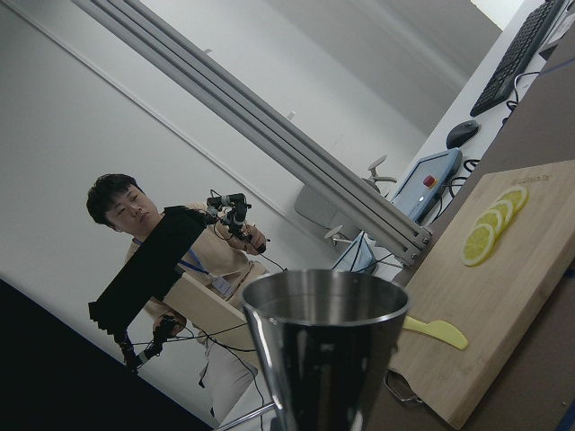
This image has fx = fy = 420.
The photo places the spot at (278, 233) at a depth of 2.6 m.
Looking through the camera, the spot at (30, 356) is about 2.3 m away.
The camera sees the spot at (530, 378) at a depth of 0.4 m.
The range from the camera to the spot at (24, 329) is 2.3 m.
The real-world distance between the spot at (530, 378) and the spot at (30, 356) is approximately 2.6 m.
The direct distance between the spot at (132, 36) and the spot at (432, 384) works out to 0.6 m.
Between the spot at (432, 384) and the spot at (132, 36), the one that lies farther from the camera is the spot at (132, 36).
In this image, the depth of the spot at (312, 45) is roughly 2.7 m.
